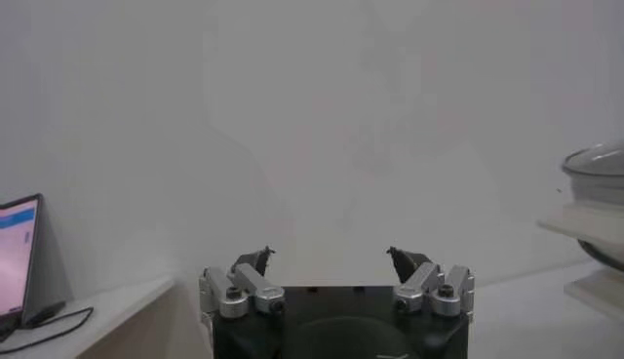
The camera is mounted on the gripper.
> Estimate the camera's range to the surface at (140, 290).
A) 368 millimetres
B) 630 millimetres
B
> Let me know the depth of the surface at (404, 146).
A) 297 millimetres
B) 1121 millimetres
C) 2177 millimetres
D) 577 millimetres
D
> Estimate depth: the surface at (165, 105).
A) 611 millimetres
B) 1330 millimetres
A
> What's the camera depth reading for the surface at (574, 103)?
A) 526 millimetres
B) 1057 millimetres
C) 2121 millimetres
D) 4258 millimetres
A
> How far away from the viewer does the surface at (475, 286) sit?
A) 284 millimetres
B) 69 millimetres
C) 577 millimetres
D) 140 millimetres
C
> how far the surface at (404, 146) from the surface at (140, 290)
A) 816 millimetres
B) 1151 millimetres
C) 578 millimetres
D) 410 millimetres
C
